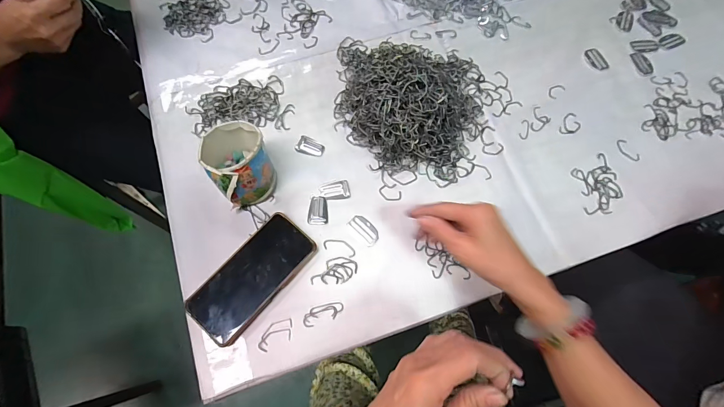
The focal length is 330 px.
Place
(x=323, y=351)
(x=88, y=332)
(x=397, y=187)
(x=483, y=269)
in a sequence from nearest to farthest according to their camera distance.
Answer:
(x=483, y=269), (x=323, y=351), (x=397, y=187), (x=88, y=332)

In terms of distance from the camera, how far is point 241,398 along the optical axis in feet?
3.590

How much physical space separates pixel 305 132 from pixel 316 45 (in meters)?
0.168

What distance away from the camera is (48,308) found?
121.2 cm

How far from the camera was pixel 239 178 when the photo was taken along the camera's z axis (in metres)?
0.425

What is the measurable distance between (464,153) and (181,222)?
0.421 meters

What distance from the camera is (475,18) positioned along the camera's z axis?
0.584 metres

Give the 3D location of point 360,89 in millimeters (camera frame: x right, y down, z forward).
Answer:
(-2, -167, 490)

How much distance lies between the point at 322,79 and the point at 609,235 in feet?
1.585

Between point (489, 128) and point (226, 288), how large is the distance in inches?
17.26

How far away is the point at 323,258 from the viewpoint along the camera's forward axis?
1.477 feet

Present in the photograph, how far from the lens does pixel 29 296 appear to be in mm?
1200

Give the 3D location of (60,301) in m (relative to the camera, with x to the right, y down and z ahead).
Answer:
(-1.109, 0.360, 1.228)

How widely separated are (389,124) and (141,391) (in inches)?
40.85

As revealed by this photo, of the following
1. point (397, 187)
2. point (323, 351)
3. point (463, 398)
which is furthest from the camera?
point (397, 187)

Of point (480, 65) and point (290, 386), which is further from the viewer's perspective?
point (290, 386)

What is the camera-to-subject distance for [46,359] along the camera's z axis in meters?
1.184

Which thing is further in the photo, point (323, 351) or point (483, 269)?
point (323, 351)

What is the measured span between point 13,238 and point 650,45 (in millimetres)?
1840

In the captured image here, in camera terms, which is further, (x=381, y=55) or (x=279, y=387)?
(x=279, y=387)

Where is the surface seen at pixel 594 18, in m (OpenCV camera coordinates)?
(0.407, -0.324, 0.585)

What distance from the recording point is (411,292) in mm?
439

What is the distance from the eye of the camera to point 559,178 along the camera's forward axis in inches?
19.39
